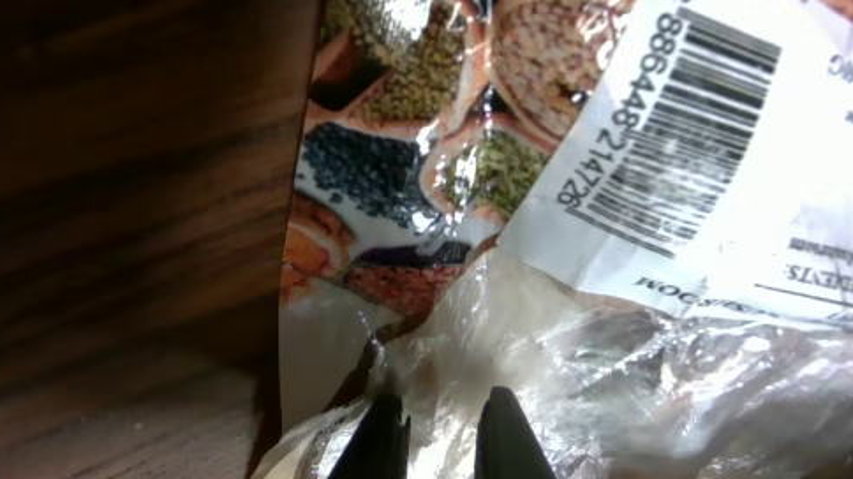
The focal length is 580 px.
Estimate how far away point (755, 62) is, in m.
0.07
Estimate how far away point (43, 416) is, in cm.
6.4
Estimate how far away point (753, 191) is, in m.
0.08
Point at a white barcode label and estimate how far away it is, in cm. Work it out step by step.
Location: (719, 203)
Endpoints: (686, 315), (841, 18)
Size in pixels = √((841 - 686)² + (315 - 18)²) = 335 px
True size ≈ 4.5 cm
Distance = focal length × true size / size in pixels = 580 × 4.5 / 335 = 7.8 cm
